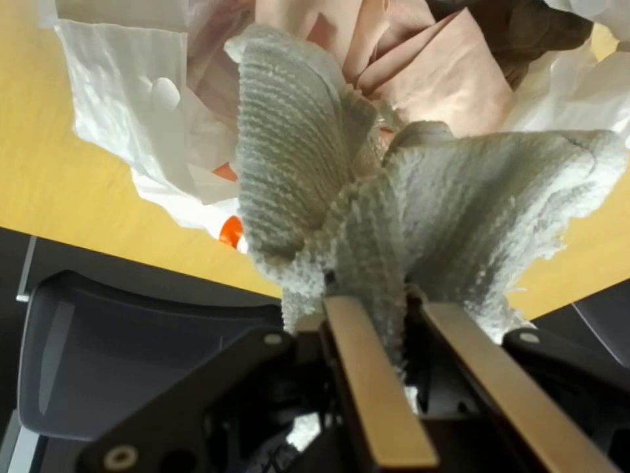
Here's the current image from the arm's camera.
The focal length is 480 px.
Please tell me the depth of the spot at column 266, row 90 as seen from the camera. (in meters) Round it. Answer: About 0.16 m.
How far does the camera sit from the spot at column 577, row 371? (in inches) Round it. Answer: About 4 in.
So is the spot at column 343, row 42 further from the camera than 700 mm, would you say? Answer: No.
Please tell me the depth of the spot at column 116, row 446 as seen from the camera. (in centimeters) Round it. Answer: About 8 cm.
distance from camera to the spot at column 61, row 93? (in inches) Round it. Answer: About 17 in.
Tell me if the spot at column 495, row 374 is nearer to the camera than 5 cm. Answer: No.
